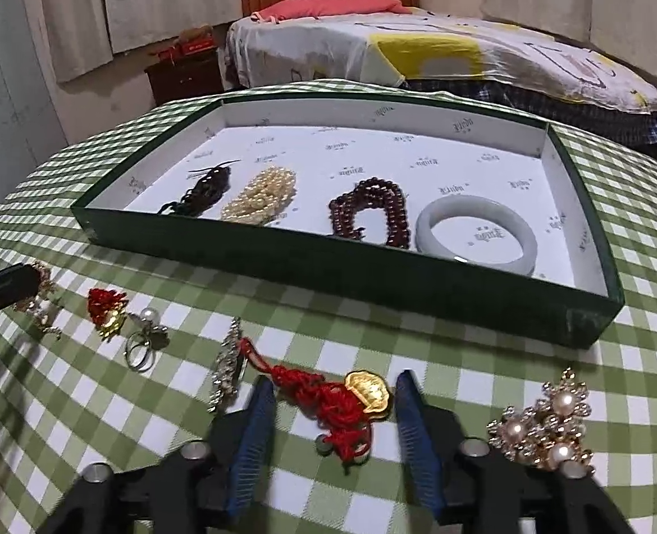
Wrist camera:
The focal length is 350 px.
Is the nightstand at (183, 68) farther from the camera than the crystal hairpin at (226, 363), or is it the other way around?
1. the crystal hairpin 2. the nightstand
2
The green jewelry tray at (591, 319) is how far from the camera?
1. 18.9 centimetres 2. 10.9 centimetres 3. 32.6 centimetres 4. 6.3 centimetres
2
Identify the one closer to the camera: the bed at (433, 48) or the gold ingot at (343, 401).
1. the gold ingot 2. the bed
1
